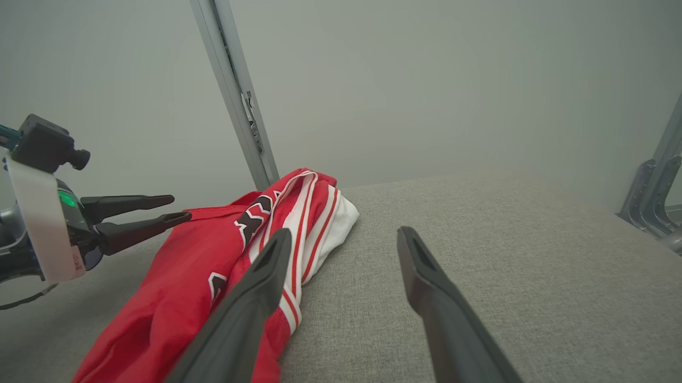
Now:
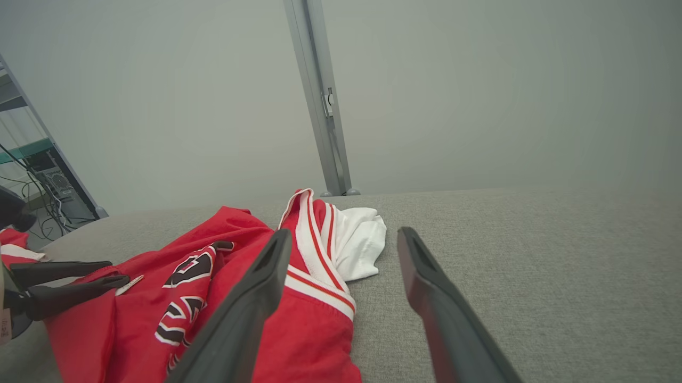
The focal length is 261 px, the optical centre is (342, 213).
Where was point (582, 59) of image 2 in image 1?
[469, 65]
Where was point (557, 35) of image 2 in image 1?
[448, 44]
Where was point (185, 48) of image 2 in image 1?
[86, 51]
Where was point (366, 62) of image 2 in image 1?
[282, 67]
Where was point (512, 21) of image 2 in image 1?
[409, 31]
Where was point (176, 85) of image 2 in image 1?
[78, 91]
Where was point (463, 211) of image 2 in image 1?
[368, 203]
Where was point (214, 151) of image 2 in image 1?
[129, 161]
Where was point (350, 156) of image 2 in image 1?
[278, 159]
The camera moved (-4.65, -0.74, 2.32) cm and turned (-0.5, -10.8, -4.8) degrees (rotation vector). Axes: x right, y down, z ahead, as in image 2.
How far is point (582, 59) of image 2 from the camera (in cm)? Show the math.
Same point in image 1: (469, 65)
Lens distortion: too large to triangulate
Depth ≈ 45.3 cm
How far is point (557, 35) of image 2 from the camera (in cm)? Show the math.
Same point in image 1: (448, 44)
Lens distortion: too large to triangulate
Depth ≈ 44.6 cm
